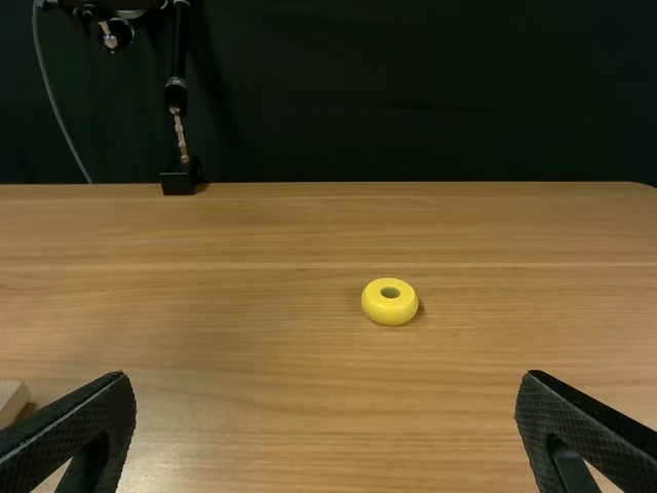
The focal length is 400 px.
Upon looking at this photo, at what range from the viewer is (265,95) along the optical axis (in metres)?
0.645

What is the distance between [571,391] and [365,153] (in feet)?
2.083

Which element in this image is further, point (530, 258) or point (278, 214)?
point (278, 214)

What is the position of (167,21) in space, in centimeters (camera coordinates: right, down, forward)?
(-23.1, -34.0, 58.9)

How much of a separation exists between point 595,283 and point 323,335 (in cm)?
27.4

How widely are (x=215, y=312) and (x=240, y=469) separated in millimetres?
152

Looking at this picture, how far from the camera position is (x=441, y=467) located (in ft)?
0.767

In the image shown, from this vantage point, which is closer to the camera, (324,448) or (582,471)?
(582,471)

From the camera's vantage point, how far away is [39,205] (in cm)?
56.7

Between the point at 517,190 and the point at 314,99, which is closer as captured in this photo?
the point at 517,190

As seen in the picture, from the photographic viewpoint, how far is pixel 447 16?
0.579 meters

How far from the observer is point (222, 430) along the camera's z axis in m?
0.258

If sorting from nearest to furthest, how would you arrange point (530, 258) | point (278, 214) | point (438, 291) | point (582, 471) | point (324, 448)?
point (582, 471), point (324, 448), point (438, 291), point (530, 258), point (278, 214)

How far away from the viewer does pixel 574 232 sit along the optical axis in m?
0.472

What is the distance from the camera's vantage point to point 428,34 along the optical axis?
0.592 m

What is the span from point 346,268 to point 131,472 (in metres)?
0.254

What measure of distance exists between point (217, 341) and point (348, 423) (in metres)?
0.129

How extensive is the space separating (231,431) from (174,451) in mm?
36

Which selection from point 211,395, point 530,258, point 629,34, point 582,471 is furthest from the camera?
point 629,34

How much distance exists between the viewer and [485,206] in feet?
1.755

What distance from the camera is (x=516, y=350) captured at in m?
0.312

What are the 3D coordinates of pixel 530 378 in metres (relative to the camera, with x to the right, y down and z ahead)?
(0.047, 0.029, 0.088)

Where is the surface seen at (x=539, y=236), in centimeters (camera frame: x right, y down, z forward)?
(25.5, -1.4, 46.4)
